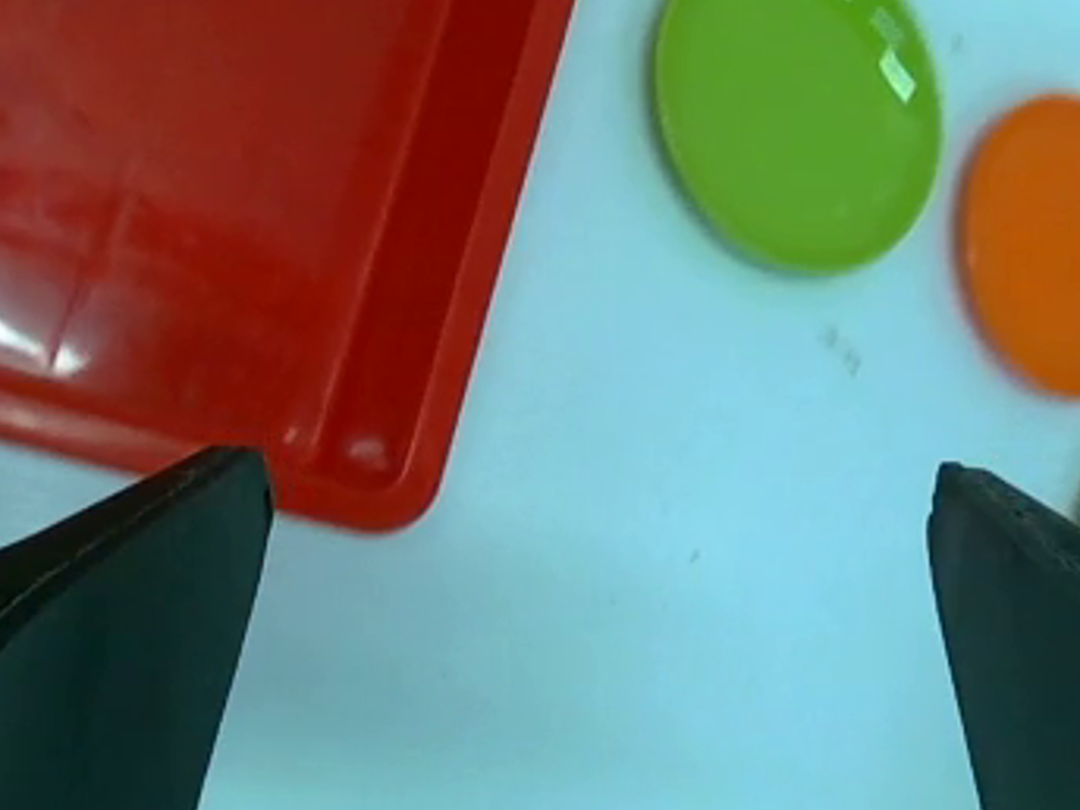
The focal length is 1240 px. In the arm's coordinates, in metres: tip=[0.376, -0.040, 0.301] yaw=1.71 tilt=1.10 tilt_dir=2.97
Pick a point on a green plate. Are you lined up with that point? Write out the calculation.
Green plate: pixel (799, 95)
Spot straight below the gripper: (162, 492)
Offset right in the image ≈ 0.248 m
Offset up in the image ≈ 0.173 m
Image right, in the arm's axes = (cos(yaw), sin(yaw)) = (cos(1.71), sin(1.71)) = (-0.139, 0.990)
Image up, in the arm's axes = (-sin(yaw), cos(yaw)) = (-0.990, -0.139)
Move = offset right · image right + offset up · image up = 0.248 · (-0.139, 0.990) + 0.173 · (-0.990, -0.139) = (-0.206, 0.221) m
New position = tip + move = (0.376, -0.040) + (-0.206, 0.221) = (0.170, 0.181) m
Length of the move = √((-0.206)² + 0.221²) = 0.302 m
Lined up (within 0.02 m)? 0.302 ≥ 0.02, so no
